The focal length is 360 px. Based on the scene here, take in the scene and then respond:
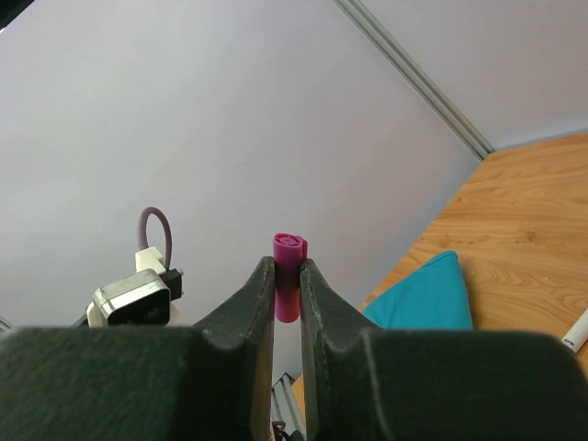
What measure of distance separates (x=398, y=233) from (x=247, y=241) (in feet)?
1.189

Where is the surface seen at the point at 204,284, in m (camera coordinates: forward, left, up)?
(0.786, 0.192, -0.145)

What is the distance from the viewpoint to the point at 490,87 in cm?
73.2

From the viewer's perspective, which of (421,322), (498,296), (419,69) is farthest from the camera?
(419,69)

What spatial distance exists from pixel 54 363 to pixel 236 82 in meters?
0.822

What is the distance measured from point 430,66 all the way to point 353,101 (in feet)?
0.623

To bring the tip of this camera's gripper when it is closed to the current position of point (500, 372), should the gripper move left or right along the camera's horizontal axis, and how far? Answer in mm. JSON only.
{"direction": "right", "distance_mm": 25}

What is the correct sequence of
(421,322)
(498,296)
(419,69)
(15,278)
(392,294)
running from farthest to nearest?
(419,69), (15,278), (392,294), (421,322), (498,296)

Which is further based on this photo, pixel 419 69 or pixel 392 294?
pixel 419 69

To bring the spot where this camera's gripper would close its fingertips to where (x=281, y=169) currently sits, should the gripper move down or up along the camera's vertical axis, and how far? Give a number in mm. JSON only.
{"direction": "up", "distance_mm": 130}

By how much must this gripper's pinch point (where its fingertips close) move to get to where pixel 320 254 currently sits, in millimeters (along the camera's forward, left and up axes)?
(684, -73, -66)

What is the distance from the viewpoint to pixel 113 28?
0.734m

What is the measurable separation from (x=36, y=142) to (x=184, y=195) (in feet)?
1.006

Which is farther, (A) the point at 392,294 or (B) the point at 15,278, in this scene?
(B) the point at 15,278

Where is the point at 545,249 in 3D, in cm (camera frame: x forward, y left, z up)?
(49.2, -35.3, -4.3)

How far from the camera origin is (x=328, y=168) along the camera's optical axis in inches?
32.72

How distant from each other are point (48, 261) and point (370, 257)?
2.292 ft

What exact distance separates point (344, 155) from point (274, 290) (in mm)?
747

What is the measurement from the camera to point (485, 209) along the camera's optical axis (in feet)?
2.235

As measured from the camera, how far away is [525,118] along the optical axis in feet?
2.385

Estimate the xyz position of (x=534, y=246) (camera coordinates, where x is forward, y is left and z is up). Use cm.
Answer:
(51.2, -35.1, -4.1)

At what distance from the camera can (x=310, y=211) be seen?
2.710 ft

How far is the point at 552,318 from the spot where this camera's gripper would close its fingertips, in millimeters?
412

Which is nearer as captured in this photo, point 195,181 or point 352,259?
point 195,181

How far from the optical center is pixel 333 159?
832 mm

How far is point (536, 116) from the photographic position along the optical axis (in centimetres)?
70.2

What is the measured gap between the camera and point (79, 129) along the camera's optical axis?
0.728 meters
